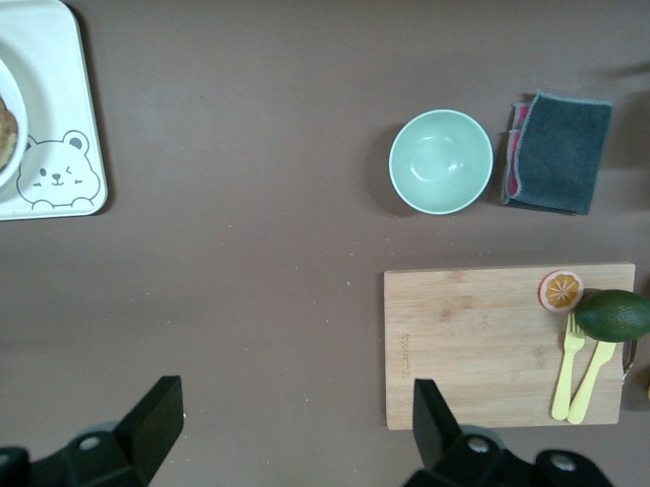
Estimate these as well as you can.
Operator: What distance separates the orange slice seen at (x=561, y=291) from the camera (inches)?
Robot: I'd estimate 20.3 in.
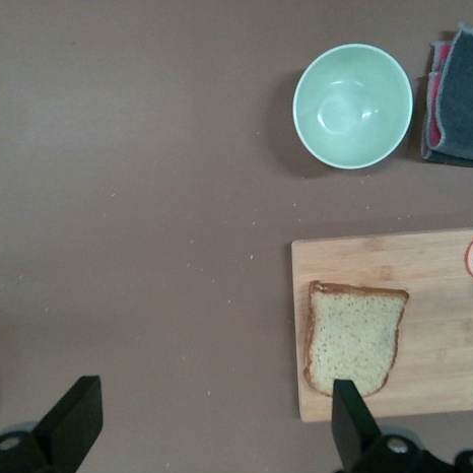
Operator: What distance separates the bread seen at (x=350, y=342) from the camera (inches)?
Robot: I'd estimate 18.4 in.
